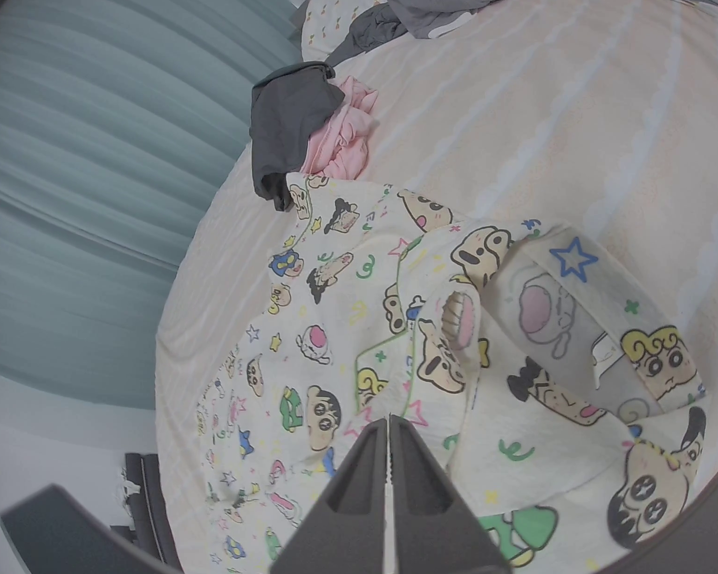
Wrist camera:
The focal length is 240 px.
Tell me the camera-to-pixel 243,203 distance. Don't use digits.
sixty centimetres
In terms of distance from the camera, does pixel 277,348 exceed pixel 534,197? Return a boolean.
true
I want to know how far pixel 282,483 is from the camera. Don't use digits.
eighteen centimetres
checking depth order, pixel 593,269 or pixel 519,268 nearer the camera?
pixel 593,269
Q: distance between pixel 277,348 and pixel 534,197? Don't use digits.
twenty-nine centimetres
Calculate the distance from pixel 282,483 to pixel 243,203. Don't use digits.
sixty-two centimetres
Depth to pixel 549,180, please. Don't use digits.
thirteen centimetres
